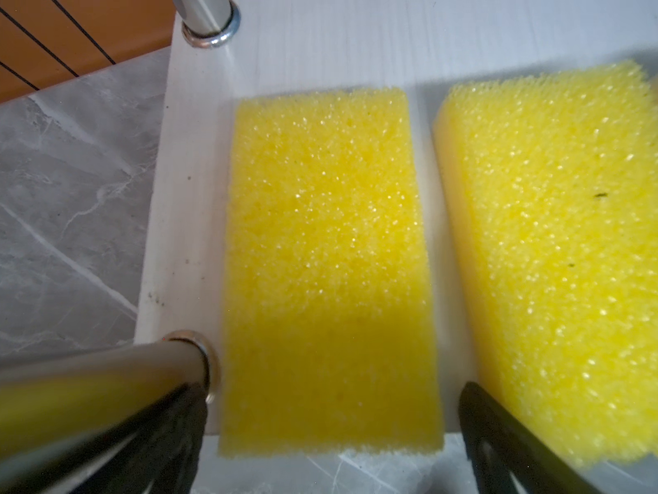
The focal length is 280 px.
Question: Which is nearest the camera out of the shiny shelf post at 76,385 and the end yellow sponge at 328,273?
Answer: shiny shelf post

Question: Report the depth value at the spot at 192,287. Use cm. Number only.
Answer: 11.4

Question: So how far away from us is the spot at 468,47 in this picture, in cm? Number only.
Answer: 12.7

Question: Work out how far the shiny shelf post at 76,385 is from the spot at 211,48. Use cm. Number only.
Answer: 14.5

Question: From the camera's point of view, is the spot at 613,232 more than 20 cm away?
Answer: no

